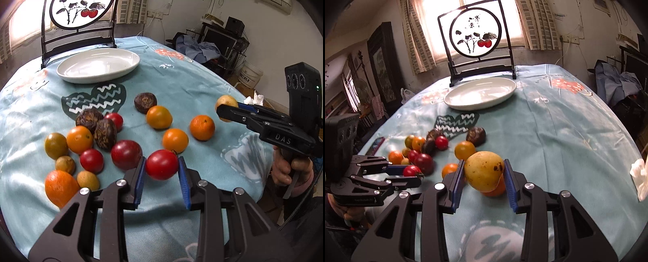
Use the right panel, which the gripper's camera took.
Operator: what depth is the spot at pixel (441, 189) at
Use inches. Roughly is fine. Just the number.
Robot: 3
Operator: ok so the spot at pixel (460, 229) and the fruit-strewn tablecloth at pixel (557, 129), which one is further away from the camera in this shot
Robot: fruit-strewn tablecloth at pixel (557, 129)
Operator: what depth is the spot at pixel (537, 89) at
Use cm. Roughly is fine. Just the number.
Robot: 37
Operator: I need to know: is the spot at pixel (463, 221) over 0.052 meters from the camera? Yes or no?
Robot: yes
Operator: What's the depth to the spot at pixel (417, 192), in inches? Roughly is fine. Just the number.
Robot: 7
